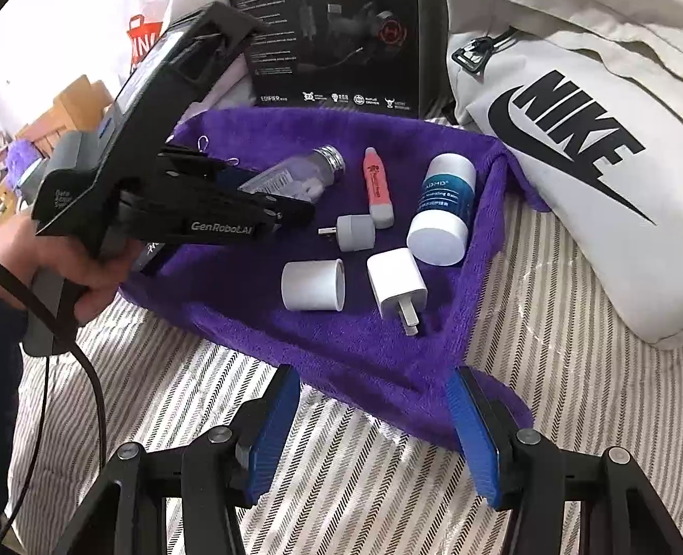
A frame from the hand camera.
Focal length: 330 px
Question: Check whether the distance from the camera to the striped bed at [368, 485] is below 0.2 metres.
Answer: Yes.

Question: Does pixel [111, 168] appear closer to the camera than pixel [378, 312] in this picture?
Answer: Yes.

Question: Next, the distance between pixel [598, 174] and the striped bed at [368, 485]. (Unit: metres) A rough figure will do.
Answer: About 0.21 metres.

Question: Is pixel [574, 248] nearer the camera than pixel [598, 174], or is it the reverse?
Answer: Pixel [598, 174].

